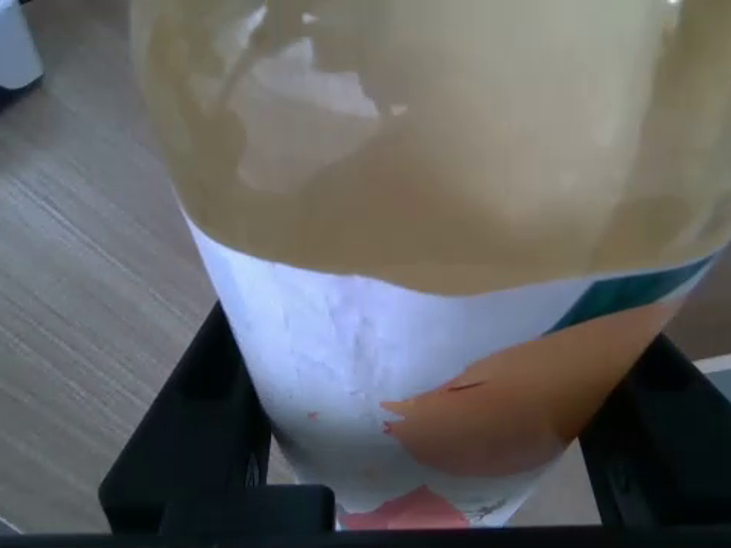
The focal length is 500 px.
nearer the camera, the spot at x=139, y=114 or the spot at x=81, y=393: The spot at x=81, y=393.
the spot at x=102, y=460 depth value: 255 millimetres.
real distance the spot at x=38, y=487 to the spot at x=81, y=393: 47 millimetres.
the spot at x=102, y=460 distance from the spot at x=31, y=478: 31 millimetres.
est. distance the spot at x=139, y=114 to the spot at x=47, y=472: 225 millimetres.
